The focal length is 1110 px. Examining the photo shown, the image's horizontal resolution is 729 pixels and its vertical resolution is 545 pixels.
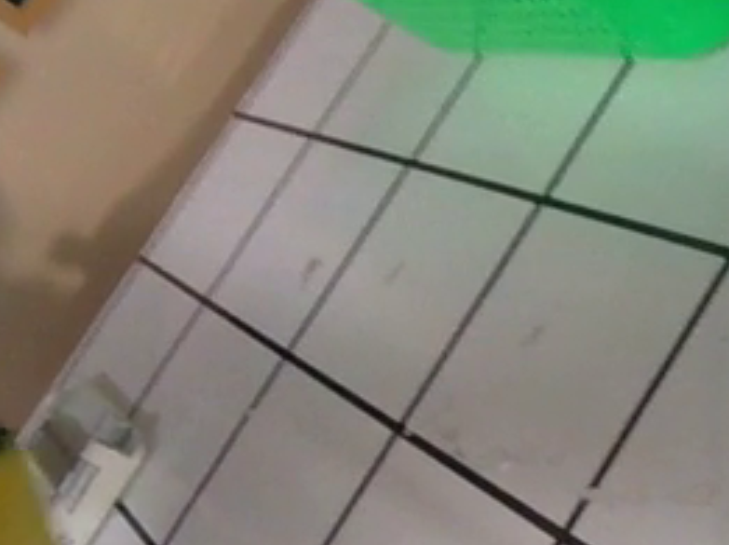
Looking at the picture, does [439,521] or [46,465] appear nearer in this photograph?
[439,521]

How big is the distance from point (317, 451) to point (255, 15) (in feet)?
1.30

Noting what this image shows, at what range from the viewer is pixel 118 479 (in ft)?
1.74

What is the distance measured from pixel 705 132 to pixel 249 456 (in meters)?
0.23

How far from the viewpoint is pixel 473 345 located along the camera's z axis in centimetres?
39.7

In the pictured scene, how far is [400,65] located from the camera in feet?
1.82

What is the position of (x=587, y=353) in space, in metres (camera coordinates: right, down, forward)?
(0.072, 0.026, 0.350)

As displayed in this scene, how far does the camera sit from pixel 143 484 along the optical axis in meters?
0.52

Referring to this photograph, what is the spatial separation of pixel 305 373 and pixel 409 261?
0.211 feet

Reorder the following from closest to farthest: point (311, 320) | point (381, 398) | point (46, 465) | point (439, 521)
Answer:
point (439, 521) < point (381, 398) < point (311, 320) < point (46, 465)

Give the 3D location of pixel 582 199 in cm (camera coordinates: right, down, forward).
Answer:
(7.9, -2.6, 39.5)

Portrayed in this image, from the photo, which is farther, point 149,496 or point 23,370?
point 23,370

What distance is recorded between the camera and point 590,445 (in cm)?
32.8

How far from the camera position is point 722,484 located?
28.4 cm

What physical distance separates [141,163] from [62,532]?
282mm

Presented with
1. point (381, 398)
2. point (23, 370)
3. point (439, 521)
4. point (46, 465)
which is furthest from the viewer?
point (23, 370)

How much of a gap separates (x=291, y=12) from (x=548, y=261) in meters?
0.36

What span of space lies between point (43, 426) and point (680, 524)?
1.233 ft

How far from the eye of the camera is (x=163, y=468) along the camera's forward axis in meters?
0.52

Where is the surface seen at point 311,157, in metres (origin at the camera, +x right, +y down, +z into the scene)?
(-0.024, -0.056, 0.575)

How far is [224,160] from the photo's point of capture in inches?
25.73

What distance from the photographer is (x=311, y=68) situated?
0.63 m

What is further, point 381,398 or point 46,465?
point 46,465
